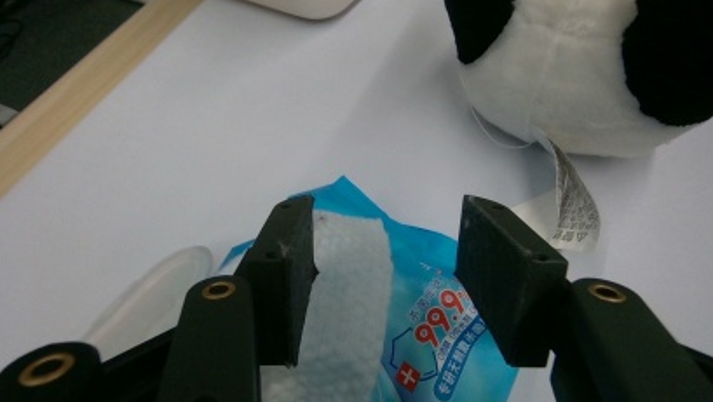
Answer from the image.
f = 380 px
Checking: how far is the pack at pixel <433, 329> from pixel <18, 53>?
78.1 inches.
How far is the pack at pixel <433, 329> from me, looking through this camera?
5.0 inches.
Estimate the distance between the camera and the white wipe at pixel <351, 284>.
4.7 inches.
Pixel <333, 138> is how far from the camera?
10.4 inches.
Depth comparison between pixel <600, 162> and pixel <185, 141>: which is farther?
Pixel <185, 141>.
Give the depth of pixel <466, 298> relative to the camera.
5.2 inches.
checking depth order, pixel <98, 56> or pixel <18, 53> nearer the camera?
Pixel <98, 56>.
